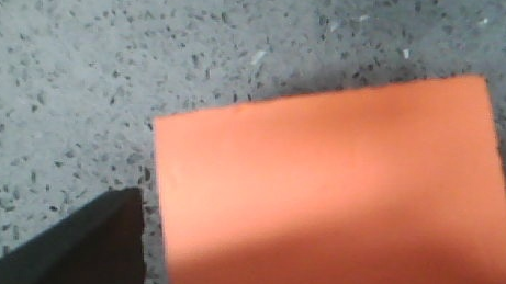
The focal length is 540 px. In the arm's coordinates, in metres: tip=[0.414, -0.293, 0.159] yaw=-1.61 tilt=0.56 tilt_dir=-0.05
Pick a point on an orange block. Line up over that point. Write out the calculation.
Orange block: at (341, 250)
Going straight down, the gripper lands at: (324, 253)
Gap right in the picture ≈ 0.002 m
Gap up in the picture ≈ 0.003 m
Picture right, in the arm's axes = (cos(yaw), sin(yaw)) = (cos(-1.61), sin(-1.61)) = (-0.039, -0.999)
Picture up, in the arm's axes = (-sin(yaw), cos(yaw)) = (0.999, -0.039)
Move = gap right × picture right + gap up × picture up = 0.002 × (-0.039, -0.999) + 0.003 × (0.999, -0.039) = (0.003, -0.002) m
Goal = tip + move = (0.414, -0.293) + (0.003, -0.002) = (0.417, -0.295) m
Length of the move = √(0.003² + (-0.002)²) = 0.004 m
Already lined up (within 0.02 m)? 0.004 < 0.02, so yes
